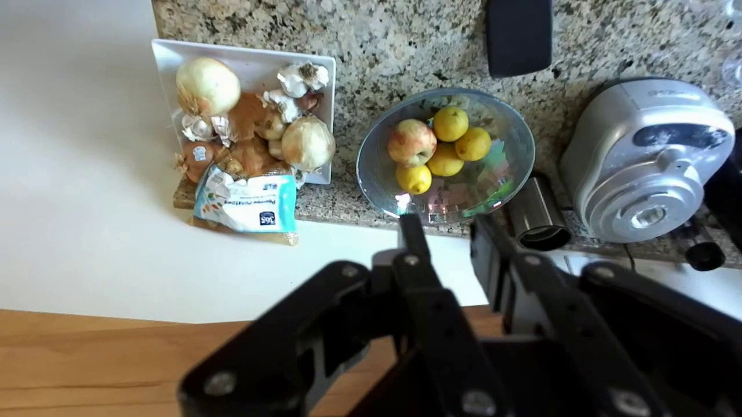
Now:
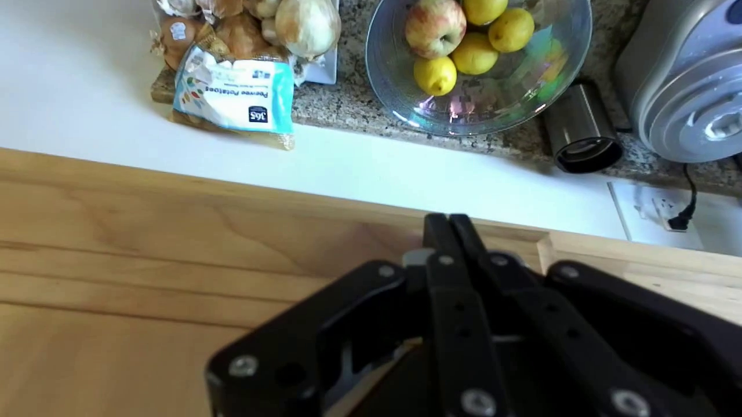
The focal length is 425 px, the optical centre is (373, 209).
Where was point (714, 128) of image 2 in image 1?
[639, 218]
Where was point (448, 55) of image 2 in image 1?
[424, 164]
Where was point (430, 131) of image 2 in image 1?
hidden
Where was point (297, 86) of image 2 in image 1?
[298, 189]
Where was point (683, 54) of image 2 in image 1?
[606, 165]
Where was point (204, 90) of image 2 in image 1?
[223, 203]
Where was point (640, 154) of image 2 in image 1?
[589, 230]
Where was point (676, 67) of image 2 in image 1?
[602, 175]
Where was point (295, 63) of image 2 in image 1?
[297, 171]
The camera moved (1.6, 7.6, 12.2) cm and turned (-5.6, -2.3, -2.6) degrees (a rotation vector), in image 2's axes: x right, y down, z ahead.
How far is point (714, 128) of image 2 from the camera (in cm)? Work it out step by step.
Match in image 1: (639, 218)
Lens distortion: small
With the camera's turn undone = (639, 218) rotated by (5.6, 2.3, 2.6) degrees = (664, 189)
Parallax in y = 189 − 128 = 61 px
Pixels from centre = 189 − 209 = -20 px
Depth = (focal length × move down − pixels from centre × move ahead) ÷ parallax = (425 × 7.6 − (-20) × 12.2) ÷ 61 = (3230 − (-244)) ÷ 61 = 3474 ÷ 61 = 57.0 cm
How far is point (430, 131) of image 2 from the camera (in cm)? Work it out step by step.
Match in image 1: hidden, so can't triangulate
Depth ≈ 69.1 cm
